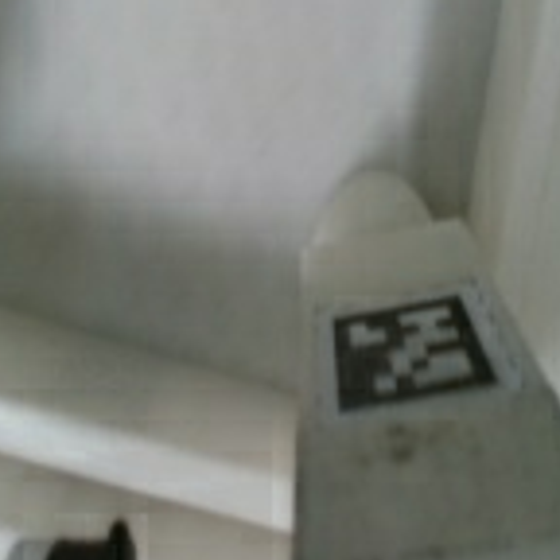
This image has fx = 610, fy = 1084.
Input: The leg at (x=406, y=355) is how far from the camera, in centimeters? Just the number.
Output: 8.3
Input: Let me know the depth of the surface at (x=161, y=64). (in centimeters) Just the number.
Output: 13.6
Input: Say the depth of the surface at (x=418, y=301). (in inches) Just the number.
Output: 3.7
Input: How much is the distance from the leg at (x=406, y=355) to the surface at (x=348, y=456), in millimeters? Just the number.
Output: 17
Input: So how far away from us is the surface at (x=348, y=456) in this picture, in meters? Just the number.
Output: 0.070
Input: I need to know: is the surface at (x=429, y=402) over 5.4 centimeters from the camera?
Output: Yep.
